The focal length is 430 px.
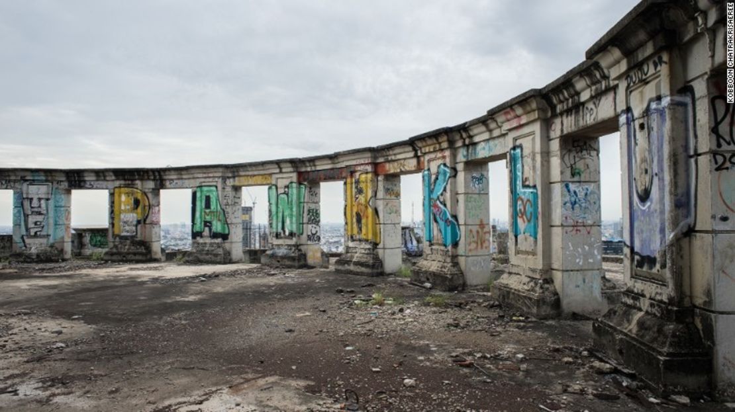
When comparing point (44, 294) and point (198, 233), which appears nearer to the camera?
point (44, 294)

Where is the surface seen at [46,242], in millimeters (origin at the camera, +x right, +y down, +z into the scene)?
(-12375, 1405, 16656)

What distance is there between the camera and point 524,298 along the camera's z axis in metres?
6.88

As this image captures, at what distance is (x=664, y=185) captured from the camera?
4.18 metres

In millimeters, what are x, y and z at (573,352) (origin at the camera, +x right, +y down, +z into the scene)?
(2386, 1701, 4996)

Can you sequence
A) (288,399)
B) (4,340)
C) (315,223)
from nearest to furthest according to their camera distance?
(288,399)
(4,340)
(315,223)

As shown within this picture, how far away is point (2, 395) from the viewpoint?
402 cm

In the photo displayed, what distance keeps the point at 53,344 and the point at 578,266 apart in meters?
7.47

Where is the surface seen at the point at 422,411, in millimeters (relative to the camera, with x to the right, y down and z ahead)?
(458, 1720, 3619)

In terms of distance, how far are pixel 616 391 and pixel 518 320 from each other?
8.68ft

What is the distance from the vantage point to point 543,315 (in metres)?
6.58

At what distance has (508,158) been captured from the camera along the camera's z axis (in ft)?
25.6

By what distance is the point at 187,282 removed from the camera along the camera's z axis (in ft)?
36.8

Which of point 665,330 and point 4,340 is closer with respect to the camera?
point 665,330

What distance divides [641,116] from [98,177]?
719 inches

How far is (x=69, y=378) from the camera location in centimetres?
445

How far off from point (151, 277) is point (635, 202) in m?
11.9

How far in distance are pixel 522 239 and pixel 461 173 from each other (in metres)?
2.51

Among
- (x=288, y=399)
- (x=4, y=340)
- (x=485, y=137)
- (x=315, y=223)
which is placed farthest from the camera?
(x=315, y=223)

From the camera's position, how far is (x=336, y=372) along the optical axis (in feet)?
14.9

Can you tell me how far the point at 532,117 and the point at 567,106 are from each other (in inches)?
27.5

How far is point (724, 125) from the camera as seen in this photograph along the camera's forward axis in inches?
150
